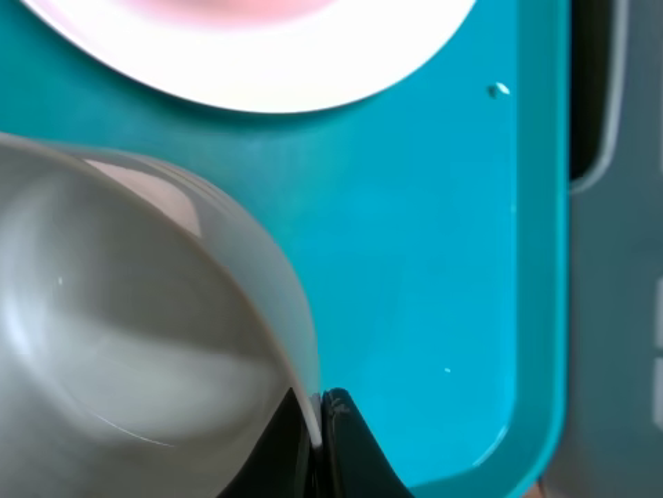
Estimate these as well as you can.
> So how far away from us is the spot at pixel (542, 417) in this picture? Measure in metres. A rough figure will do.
0.21 metres
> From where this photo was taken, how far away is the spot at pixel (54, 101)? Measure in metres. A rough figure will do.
0.14 metres
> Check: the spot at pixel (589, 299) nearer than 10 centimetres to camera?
no
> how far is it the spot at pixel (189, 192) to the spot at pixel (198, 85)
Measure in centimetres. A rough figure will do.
4 centimetres
